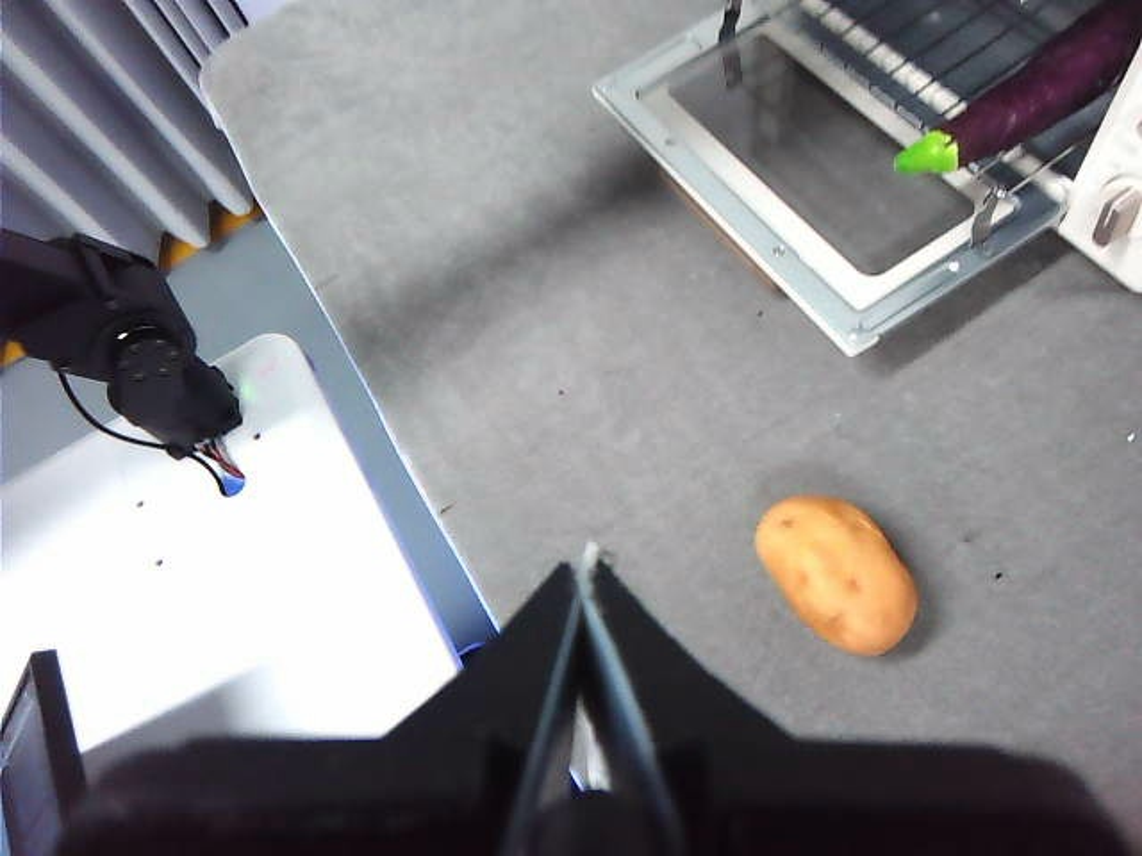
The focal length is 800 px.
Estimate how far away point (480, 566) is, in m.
0.50
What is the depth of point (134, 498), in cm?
56.4
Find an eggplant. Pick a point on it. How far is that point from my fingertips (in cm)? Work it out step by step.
Where the fingertips would meet: pixel (584, 580), depth ≈ 13.4 cm
Eggplant: pixel (1084, 61), depth ≈ 43.0 cm
Ahead = object depth - fingertip depth = 43.0 - 13.4 = 29.6 cm
Right of the fingertips ≈ 26.6 cm
Down from the fingertips ≈ -22.1 cm
Total distance = sqrt(ahead^2 + right^2 + down^2) = sqrt(29.6^2 + 26.6^2 + (-22.1)^2) = 45.5 cm
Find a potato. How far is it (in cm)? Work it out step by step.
Location: (830, 560)
Opposite edges: (789, 497), (889, 647)
Size in pixels = sqrt((889 - 789)^2 + (647 - 497)^2) = 180 px
True size ≈ 9.0 cm
Distance = focal length * true size / size in pixels = 800 * 9.0 / 180 = 40.0 cm
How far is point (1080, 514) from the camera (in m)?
0.45
